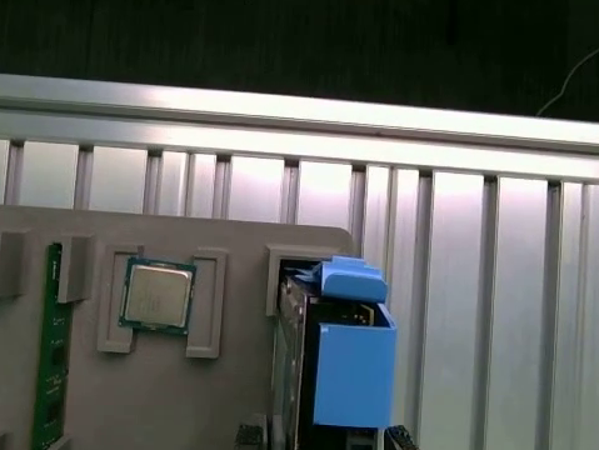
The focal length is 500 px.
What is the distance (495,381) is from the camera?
0.289m

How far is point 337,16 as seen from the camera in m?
1.135

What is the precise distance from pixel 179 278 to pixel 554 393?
228 millimetres

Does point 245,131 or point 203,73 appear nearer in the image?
point 245,131

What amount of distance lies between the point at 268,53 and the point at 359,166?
911 millimetres

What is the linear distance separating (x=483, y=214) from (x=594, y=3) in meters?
1.190

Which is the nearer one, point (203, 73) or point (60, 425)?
point (60, 425)

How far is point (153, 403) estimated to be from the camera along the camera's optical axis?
0.883 ft

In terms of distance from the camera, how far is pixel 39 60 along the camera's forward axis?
1101 millimetres

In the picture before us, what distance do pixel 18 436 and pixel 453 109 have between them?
3.563ft

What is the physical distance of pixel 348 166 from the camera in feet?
0.950

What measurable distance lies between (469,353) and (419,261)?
61 millimetres

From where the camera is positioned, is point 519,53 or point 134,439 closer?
point 134,439

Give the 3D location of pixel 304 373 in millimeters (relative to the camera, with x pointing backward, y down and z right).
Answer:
(-130, 39, 1)

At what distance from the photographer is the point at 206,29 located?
1.119m

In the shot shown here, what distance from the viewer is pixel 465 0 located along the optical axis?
1157mm

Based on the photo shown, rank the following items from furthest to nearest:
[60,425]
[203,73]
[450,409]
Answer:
[203,73], [450,409], [60,425]

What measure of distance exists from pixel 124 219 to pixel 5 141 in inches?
3.29

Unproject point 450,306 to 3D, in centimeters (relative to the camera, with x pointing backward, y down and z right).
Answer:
(-29.0, 4.8, 8.9)

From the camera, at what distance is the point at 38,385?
241mm

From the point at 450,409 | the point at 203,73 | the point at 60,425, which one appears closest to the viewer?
the point at 60,425

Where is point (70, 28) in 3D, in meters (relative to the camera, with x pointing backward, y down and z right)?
(-1.106, -0.444, -0.516)

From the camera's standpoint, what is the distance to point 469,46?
1.152 metres
